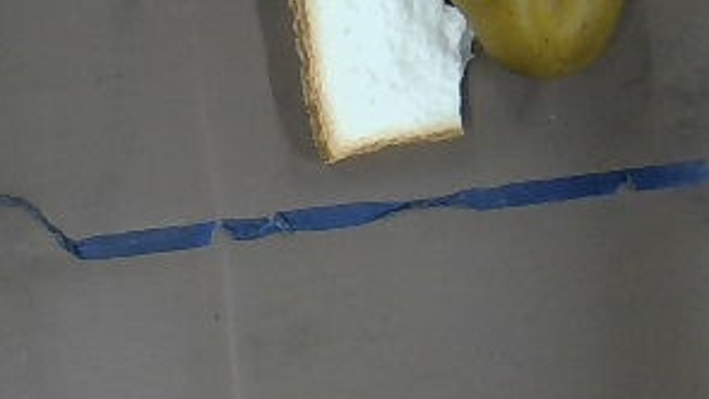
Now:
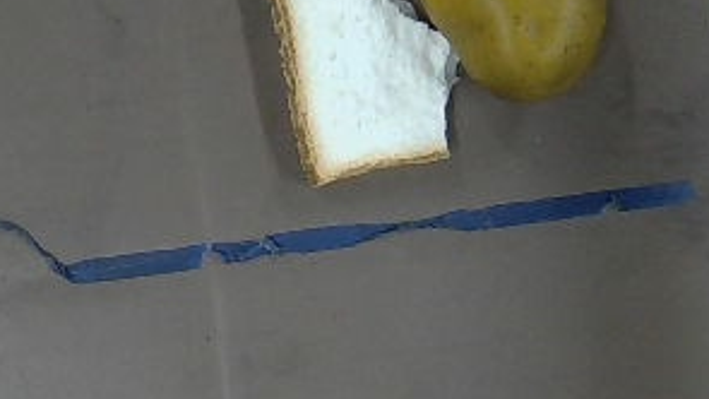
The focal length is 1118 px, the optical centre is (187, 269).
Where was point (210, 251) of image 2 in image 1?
[220, 228]
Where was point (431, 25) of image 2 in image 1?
[447, 0]
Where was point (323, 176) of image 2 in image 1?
[335, 153]
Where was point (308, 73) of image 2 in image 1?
[322, 48]
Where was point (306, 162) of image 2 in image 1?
[318, 138]
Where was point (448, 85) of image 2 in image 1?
[463, 61]
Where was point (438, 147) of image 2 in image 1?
[453, 124]
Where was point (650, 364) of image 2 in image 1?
[663, 346]
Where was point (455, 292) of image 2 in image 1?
[467, 271]
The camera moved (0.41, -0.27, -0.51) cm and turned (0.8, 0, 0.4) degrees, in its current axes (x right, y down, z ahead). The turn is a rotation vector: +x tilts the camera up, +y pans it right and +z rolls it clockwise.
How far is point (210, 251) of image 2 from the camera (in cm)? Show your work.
Match in image 1: (220, 228)
Lens distortion: small
With the camera's turn undone = (220, 228) rotated by (-0.8, 0, -0.4) degrees = (220, 243)
Parallax in x = 220 − 210 = 10 px
Pixels from centre = 220 − 187 = 33 px
Depth = (focal length × move right − pixels from centre × move ahead) / parallax = (1118 × 0.41 − 33 × (-0.51)) / 10 = (458.38 − (-16.83)) / 10 = 475.21 / 10 = 47.5 cm
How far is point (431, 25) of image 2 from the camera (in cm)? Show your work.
Match in image 1: (447, 0)
Lens distortion: small
With the camera's turn undone = (447, 0) rotated by (-0.8, 0, -0.4) degrees = (444, 15)
Parallax in x = 444 − 431 = 13 px
Pixels from centre = 444 − 187 = 257 px
Depth = (focal length × move right − pixels from centre × move ahead) / parallax = (1118 × 0.41 − 257 × (-0.51)) / 13 = (458.38 − (-131.07)) / 13 = 589.45 / 13 = 45.3 cm
